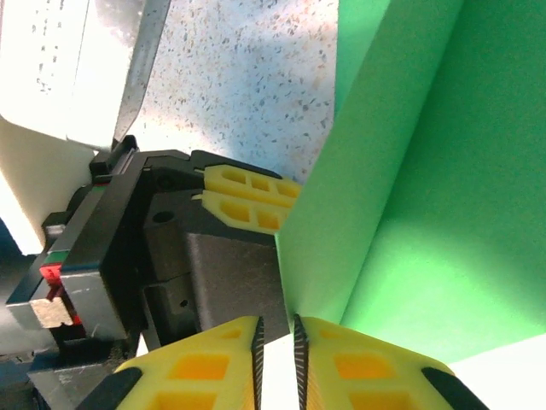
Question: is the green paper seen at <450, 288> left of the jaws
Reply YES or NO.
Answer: NO

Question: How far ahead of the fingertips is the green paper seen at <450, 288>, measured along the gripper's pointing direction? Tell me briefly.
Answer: The green paper seen at <450, 288>: 21 millimeters.

